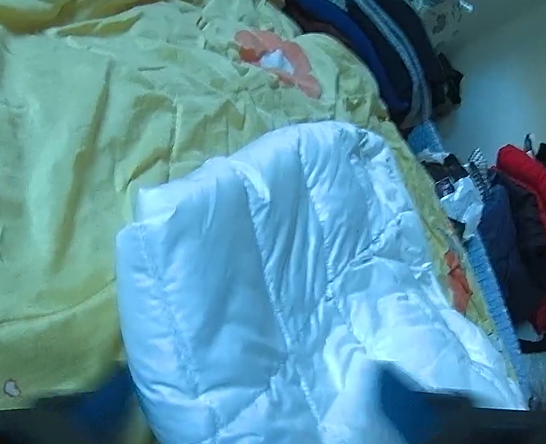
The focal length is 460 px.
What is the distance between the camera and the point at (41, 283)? Its depth is about 13.7 cm.
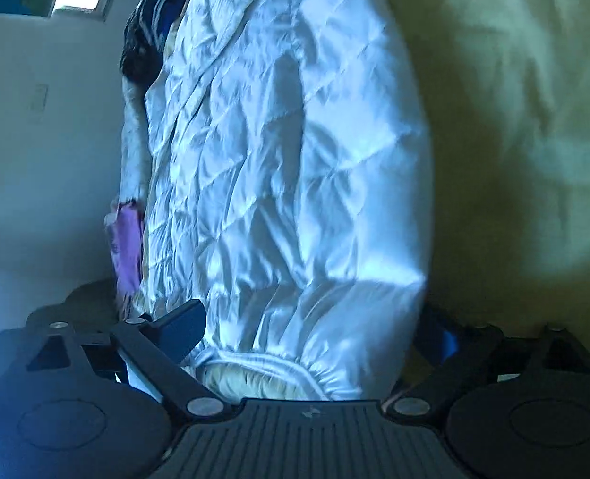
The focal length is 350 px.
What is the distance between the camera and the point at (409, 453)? Its depth is about 4.6 cm.
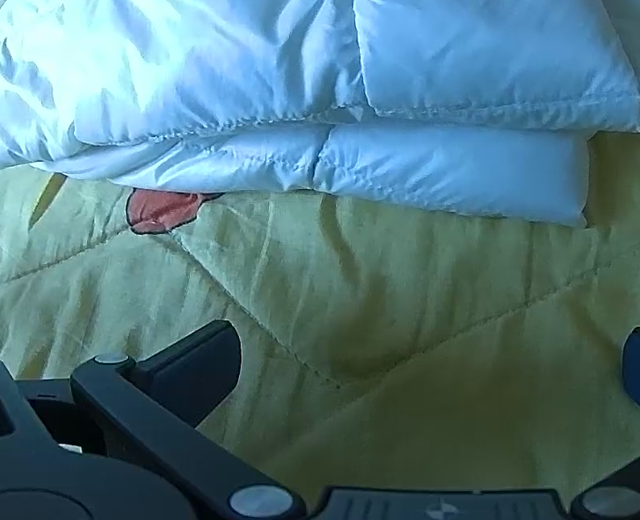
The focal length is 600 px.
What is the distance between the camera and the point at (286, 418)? Its depth is about 16.5 cm.
